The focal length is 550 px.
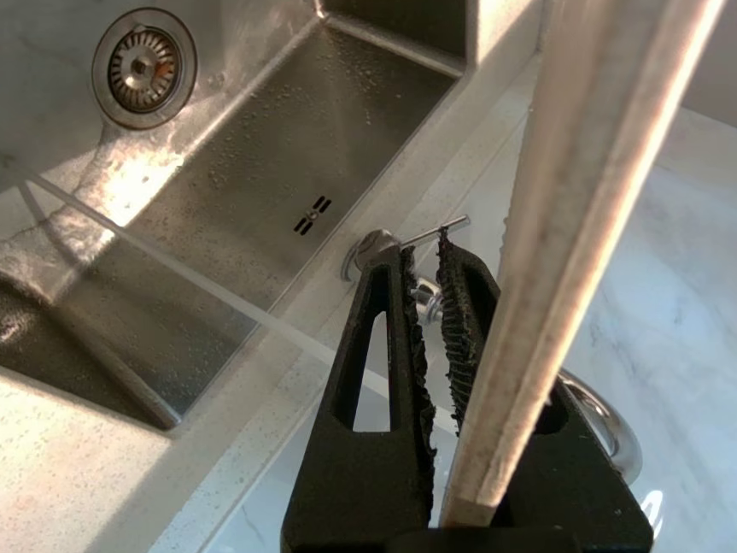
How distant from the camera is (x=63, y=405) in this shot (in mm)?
354

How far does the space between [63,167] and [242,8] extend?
252 mm

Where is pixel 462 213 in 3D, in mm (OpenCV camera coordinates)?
(112, -76, 659)

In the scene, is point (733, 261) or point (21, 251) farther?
point (733, 261)

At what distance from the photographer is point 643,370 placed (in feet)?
1.848

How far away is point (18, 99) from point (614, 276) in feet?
1.979

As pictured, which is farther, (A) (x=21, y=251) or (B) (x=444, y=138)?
(B) (x=444, y=138)

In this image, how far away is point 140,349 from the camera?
54.0 centimetres

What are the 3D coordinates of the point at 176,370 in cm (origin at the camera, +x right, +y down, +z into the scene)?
(-18.5, 9.0, 52.8)

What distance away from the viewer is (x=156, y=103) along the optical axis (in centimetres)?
56.7

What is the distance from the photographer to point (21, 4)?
422 mm

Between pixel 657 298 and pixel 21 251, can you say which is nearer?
pixel 21 251

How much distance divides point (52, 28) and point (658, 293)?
0.636m

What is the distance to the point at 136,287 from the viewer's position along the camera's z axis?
1.857 ft

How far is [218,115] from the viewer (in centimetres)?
63.3

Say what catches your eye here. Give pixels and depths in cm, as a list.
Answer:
- steel sink (237, 188): 60.2 cm
- drain (143, 67): 53.5 cm

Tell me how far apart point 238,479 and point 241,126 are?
38.8 centimetres

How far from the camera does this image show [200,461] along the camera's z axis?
539 millimetres
